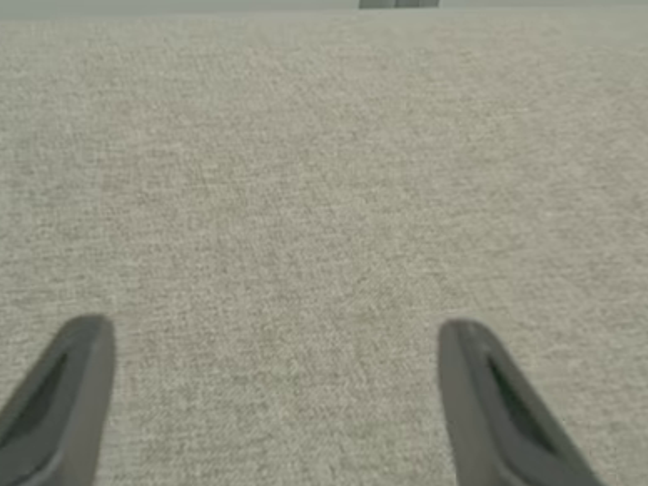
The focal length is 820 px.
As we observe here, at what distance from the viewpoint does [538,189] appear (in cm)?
23.6

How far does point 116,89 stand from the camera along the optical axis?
0.867 feet

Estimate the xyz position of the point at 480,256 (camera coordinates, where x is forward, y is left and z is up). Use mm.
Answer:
(207, -38, -3)

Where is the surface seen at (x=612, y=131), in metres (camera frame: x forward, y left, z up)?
(0.271, -0.090, 0.035)

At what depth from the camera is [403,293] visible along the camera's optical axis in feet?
0.634

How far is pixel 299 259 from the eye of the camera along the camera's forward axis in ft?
0.651

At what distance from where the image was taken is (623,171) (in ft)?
0.818

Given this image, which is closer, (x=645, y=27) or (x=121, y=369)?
(x=121, y=369)

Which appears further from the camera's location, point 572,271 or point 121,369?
point 572,271

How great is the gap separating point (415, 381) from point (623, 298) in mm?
62

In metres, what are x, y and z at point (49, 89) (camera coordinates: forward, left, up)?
(0.261, 0.089, 0.050)

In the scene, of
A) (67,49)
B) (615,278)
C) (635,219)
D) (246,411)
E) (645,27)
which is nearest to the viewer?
(246,411)

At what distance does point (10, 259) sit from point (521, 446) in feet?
0.459

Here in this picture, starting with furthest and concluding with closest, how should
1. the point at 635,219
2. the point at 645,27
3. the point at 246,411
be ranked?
the point at 645,27
the point at 635,219
the point at 246,411

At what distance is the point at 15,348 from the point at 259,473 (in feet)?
0.195

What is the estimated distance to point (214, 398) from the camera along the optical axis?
161 millimetres

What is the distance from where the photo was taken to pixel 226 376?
165 mm

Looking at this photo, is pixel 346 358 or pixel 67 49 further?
pixel 67 49

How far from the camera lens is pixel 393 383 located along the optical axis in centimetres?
17.0

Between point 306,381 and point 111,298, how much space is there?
0.049 meters

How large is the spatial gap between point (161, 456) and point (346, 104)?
0.500ft

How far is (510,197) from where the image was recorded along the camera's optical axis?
0.756ft

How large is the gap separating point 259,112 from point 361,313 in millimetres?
97
